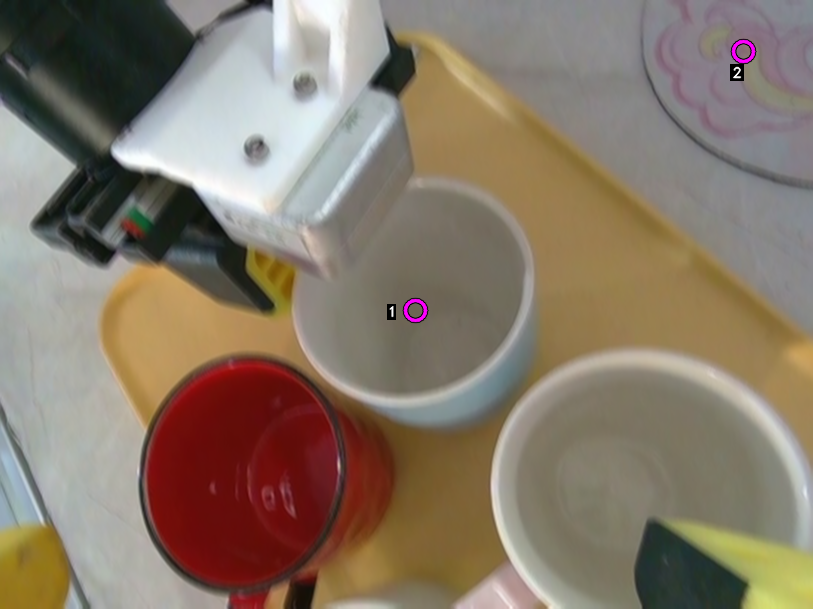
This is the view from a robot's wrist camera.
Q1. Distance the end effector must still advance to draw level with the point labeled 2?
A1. 9.6 inches

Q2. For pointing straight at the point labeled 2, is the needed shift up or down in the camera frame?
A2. Up

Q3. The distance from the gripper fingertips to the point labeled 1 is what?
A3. 7.5 inches

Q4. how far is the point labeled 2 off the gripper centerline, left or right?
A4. Right 7.5 inches

